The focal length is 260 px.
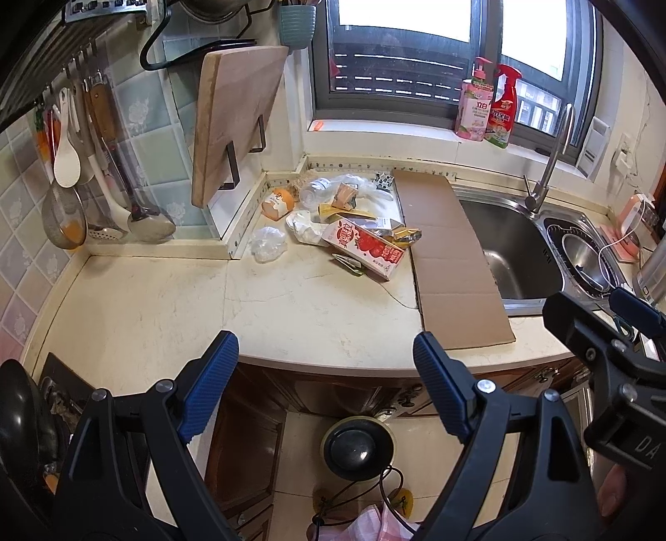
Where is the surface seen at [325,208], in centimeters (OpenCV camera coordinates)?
(-0.4, -10.4, 49.6)

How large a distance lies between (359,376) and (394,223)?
0.300 meters

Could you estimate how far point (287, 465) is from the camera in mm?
773

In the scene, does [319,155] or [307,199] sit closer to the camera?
[307,199]

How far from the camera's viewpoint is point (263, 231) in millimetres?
463

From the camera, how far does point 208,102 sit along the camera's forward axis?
227mm

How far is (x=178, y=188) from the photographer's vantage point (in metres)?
0.370

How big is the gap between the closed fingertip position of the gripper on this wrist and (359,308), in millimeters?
283

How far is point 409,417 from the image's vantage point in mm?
853

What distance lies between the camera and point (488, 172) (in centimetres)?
64.9

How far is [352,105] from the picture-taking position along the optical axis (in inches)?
27.92

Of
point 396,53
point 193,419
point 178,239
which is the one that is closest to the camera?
point 193,419

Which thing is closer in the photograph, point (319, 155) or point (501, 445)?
point (501, 445)

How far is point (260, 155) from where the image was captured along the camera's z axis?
606mm

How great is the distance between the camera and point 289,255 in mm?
488

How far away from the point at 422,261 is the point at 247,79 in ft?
1.409

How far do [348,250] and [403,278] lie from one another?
111 mm

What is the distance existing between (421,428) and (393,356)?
76.9 cm

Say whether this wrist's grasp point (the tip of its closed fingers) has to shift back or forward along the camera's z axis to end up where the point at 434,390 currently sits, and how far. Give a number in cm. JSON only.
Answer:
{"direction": "back", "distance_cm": 4.2}

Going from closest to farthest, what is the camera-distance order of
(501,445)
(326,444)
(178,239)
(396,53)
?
(501,445)
(178,239)
(396,53)
(326,444)

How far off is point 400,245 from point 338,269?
0.417 ft

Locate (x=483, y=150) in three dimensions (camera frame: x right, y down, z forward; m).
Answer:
(0.470, -0.334, 0.613)

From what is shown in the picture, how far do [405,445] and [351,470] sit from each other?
235mm

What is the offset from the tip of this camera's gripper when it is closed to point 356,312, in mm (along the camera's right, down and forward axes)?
(46, 47, 270)

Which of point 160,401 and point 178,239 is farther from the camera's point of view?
point 178,239

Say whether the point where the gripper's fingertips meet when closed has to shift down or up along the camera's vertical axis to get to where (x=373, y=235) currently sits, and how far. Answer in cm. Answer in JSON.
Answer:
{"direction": "up", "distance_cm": 7.8}

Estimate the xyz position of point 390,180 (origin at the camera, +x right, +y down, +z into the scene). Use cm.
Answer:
(16.5, -21.2, 63.8)
